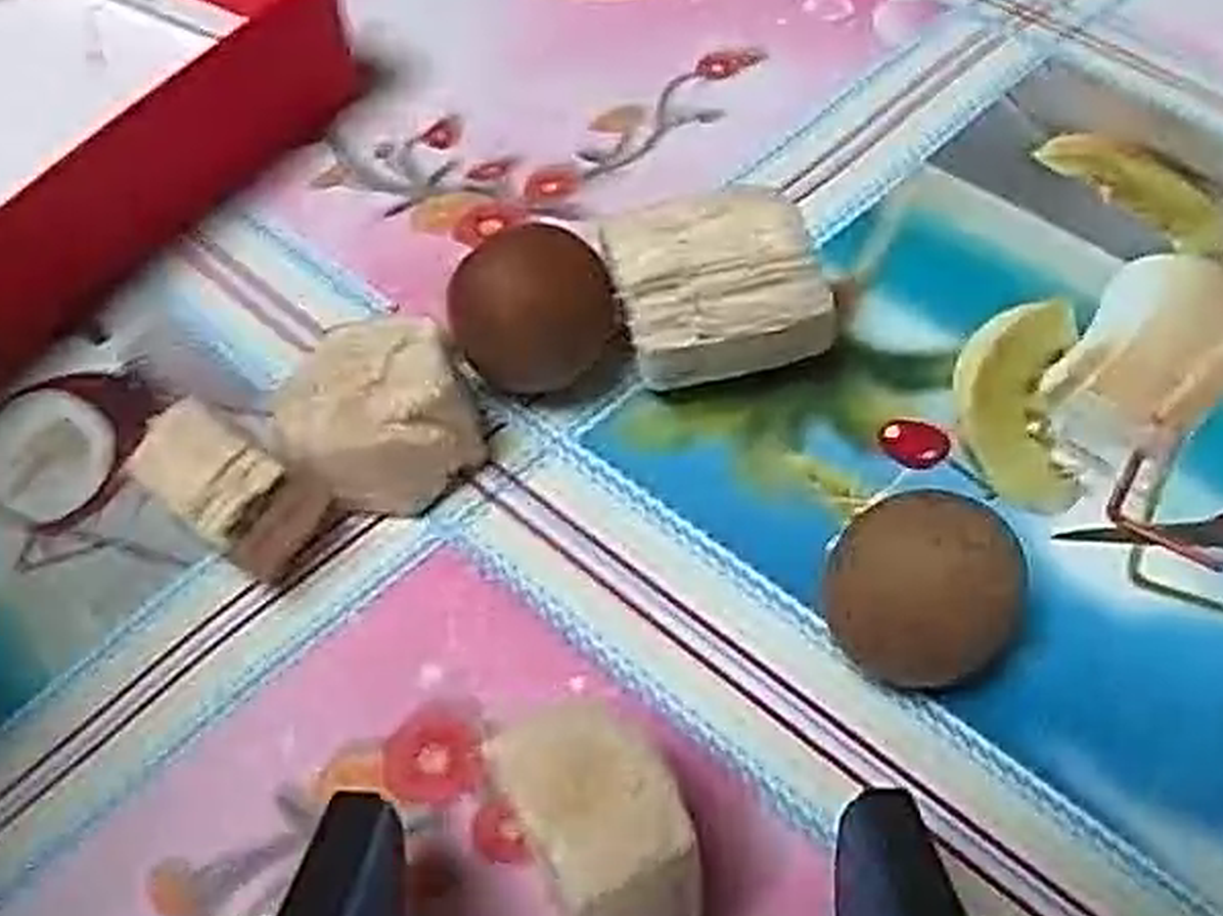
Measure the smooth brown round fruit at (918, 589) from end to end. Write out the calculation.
True size: about 2.3 cm
Opposite edges: (821, 589), (1025, 589)
Size in the image = 1025 - 821 = 204 px
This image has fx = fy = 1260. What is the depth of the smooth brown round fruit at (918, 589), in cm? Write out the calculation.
Distance = focal length * true size / size in the image = 1260 * 2.3 / 204 = 14.2 cm
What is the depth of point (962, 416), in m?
0.167
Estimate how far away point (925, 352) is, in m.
0.175
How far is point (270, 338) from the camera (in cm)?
18.6
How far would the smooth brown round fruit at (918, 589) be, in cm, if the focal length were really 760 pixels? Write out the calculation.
Distance = focal length * true size / size in the image = 760 * 2.3 / 204 = 8.6 cm
